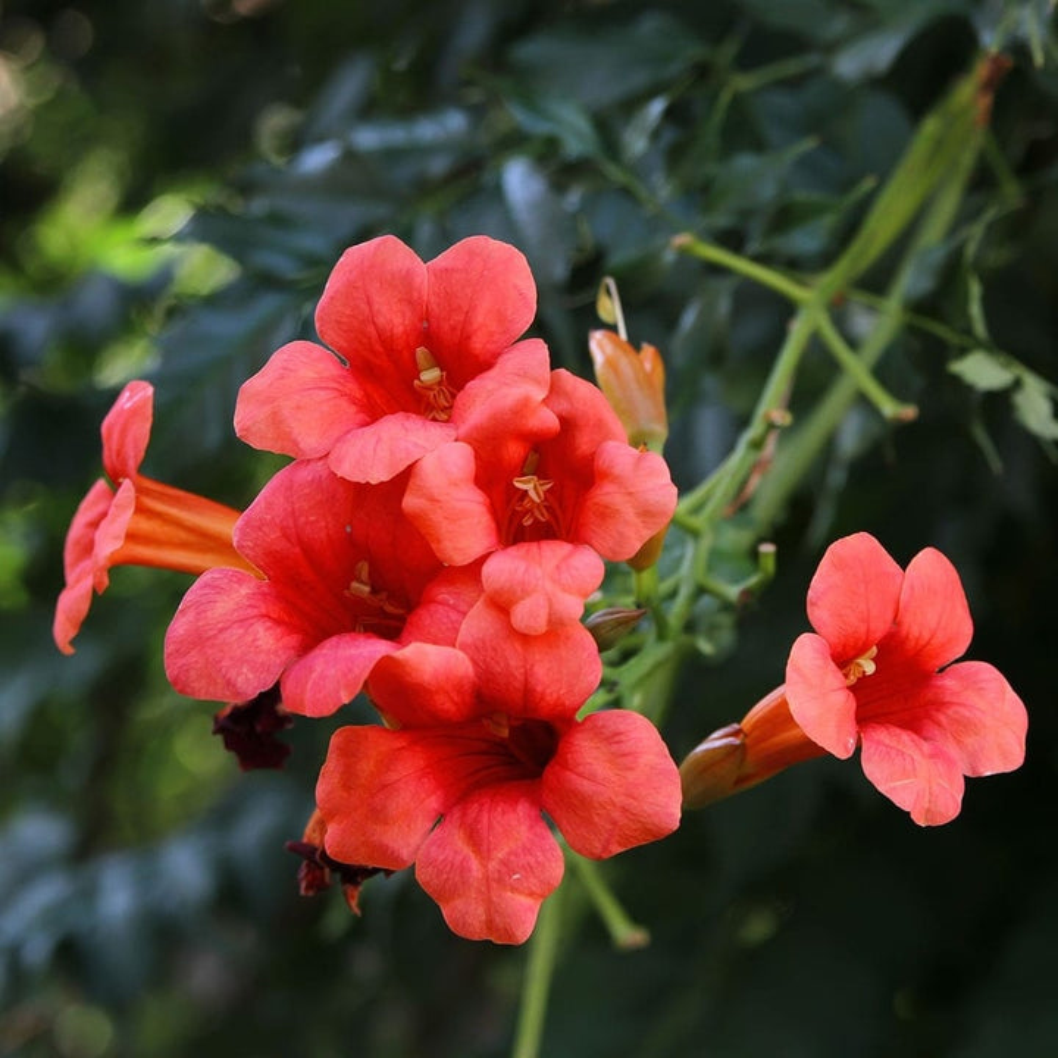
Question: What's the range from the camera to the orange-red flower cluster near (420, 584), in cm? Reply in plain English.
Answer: From the lens, the orange-red flower cluster near (420, 584) is about 34.2 centimetres away.

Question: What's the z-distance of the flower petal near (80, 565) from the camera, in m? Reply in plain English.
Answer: From the viewpoint of this photo, the flower petal near (80, 565) is 0.369 metres away.

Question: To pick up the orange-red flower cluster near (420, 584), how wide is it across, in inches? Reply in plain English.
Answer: The physical width of the orange-red flower cluster near (420, 584) comes out to 3.9 inches.

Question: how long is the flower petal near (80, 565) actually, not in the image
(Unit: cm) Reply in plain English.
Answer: At its longest, the flower petal near (80, 565) measures roughly 3.1 centimetres.

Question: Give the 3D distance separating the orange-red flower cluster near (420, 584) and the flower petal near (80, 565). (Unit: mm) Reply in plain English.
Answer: The vector from the orange-red flower cluster near (420, 584) to the flower petal near (80, 565) has a length of 68 millimetres.

